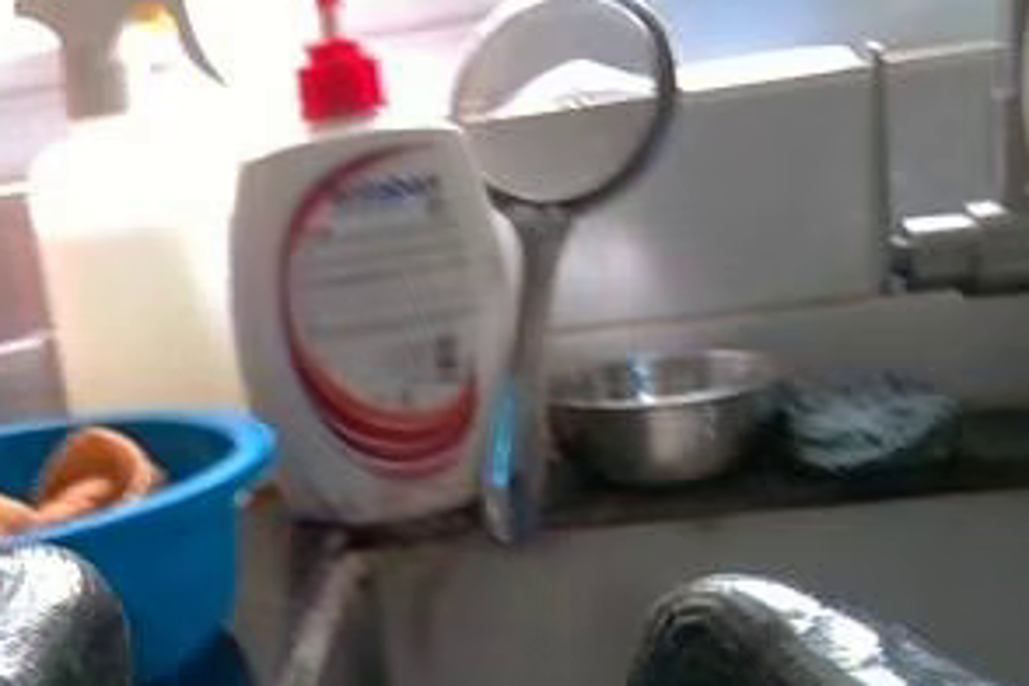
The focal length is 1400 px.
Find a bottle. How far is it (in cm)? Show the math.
Location: (372, 257)
Endpoints: (372, 57), (372, 523)
Apparent size = 523 - 57 = 466 px
True size ≈ 15.9 cm
Distance = focal length × true size / apparent size = 1400 × 15.9 / 466 = 47.8 cm
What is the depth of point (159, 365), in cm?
51.0
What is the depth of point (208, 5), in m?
0.493
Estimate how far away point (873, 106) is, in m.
0.486
